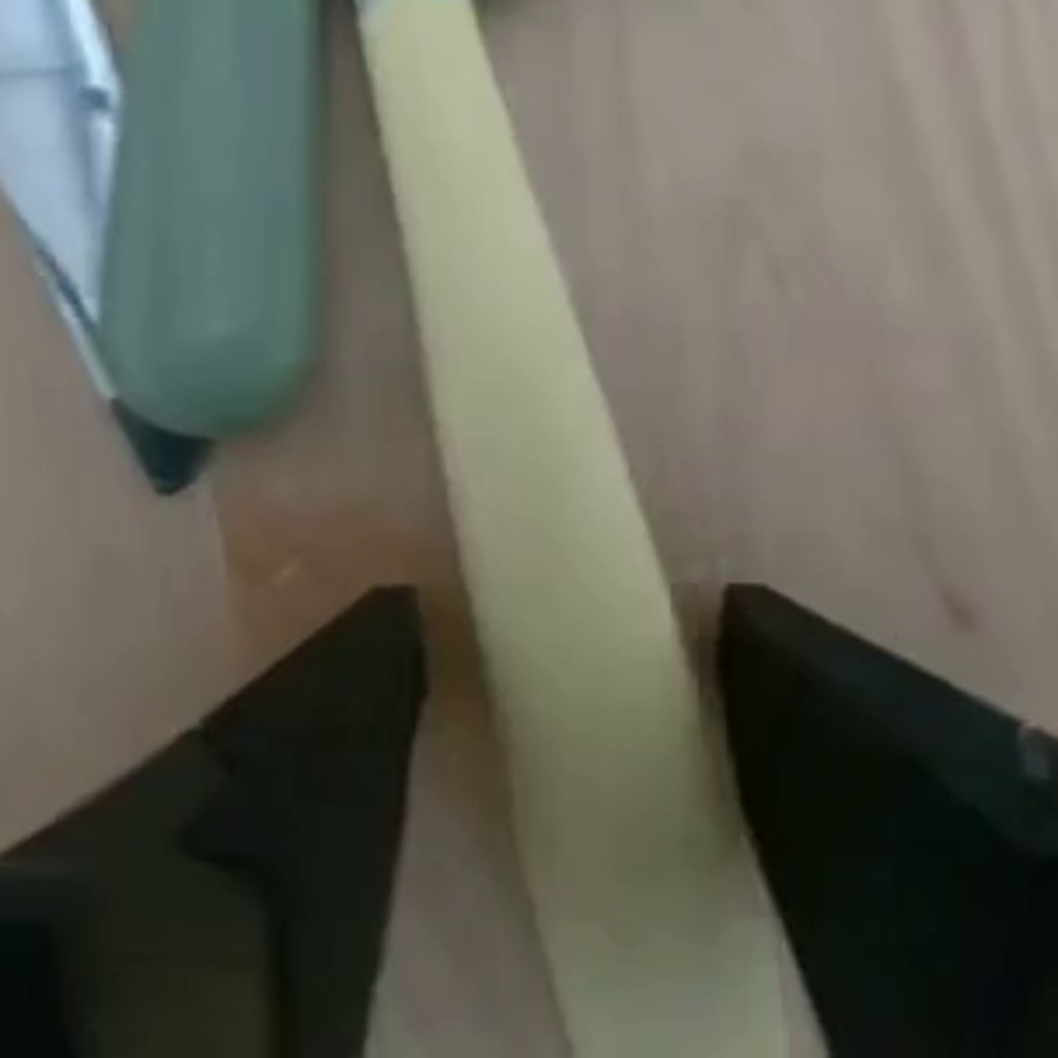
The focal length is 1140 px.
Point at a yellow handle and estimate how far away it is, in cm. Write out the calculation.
Pixel: (532, 640)
Edge pixels: (461, 560), (639, 511)
Apparent size = √((639 - 461)² + (560 - 511)²) = 185 px
Real size ≈ 1.3 cm
Depth = focal length × real size / apparent size = 1140 × 1.3 / 185 = 8.0 cm
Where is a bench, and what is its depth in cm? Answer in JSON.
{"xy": [972, 256], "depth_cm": 8.6}
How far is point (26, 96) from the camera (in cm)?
8.0
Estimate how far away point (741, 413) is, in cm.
8.5
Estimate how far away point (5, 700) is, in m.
0.082
